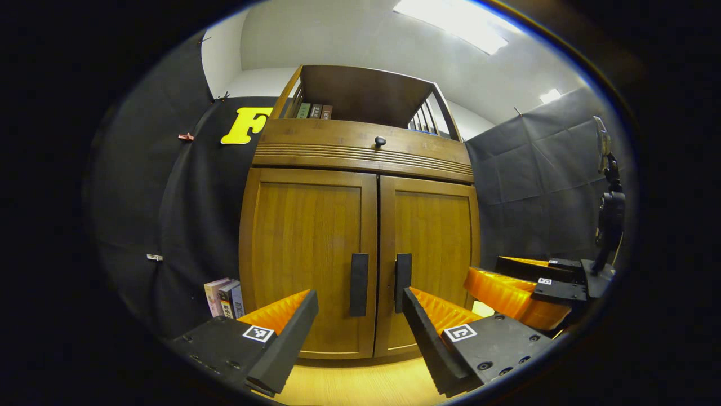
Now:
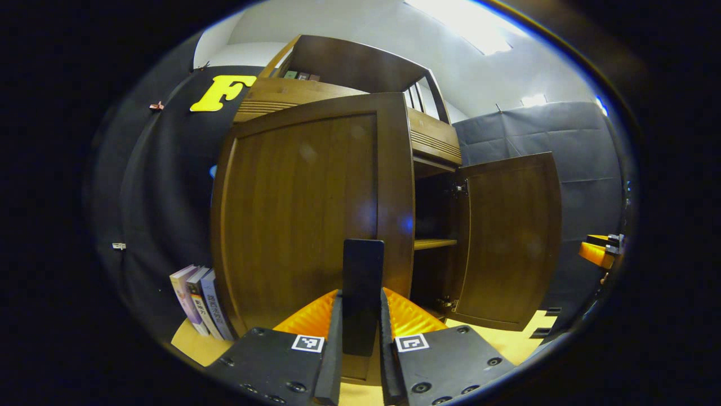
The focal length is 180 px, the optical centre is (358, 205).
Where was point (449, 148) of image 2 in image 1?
[459, 166]
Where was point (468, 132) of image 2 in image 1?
[494, 142]
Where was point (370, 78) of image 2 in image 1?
[379, 102]
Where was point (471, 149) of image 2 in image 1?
[499, 160]
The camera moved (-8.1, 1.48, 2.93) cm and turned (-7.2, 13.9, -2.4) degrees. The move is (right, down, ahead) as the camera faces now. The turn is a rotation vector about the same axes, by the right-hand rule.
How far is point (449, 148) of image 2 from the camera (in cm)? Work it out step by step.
Match in image 1: (459, 166)
Lens distortion: too large to triangulate
Depth ≈ 43.9 cm
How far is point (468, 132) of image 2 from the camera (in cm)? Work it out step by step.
Match in image 1: (494, 142)
Lens distortion: too large to triangulate
Depth ≈ 117.2 cm
